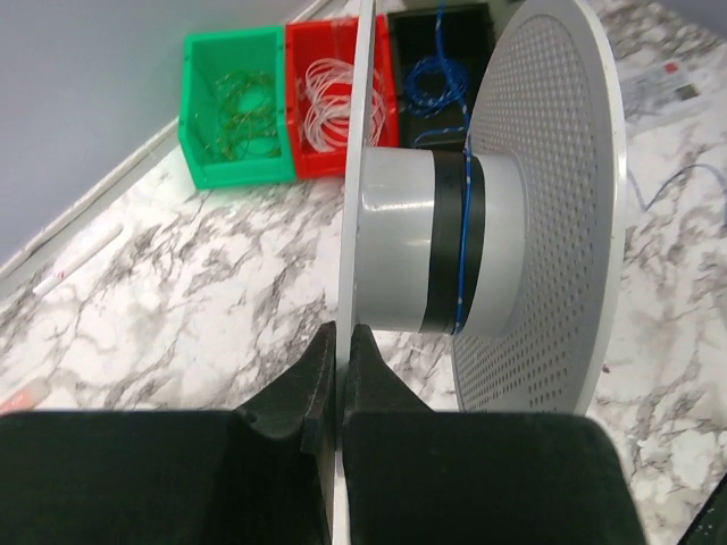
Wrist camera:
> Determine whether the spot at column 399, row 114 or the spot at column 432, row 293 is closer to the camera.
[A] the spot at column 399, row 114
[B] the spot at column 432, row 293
B
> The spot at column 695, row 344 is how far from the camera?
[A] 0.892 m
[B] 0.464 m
B
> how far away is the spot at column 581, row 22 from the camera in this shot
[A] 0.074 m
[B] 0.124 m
B
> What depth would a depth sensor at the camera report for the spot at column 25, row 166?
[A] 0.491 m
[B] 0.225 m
A
